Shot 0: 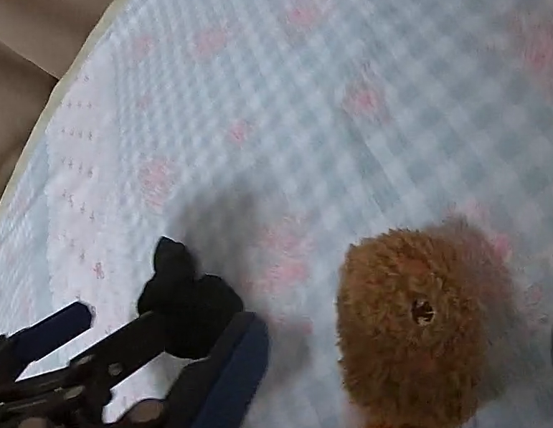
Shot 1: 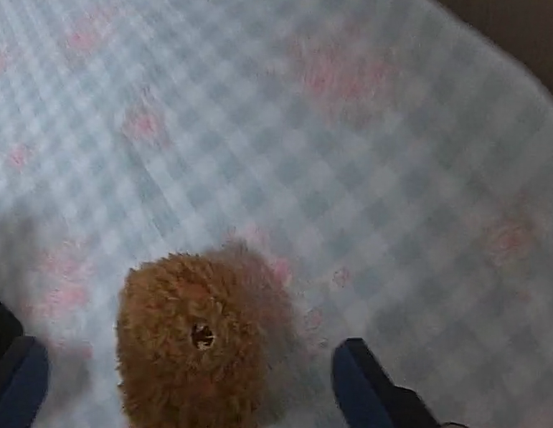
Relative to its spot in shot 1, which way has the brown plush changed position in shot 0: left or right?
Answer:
right
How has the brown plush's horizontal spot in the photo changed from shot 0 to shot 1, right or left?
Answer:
left
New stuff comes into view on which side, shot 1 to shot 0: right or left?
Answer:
left
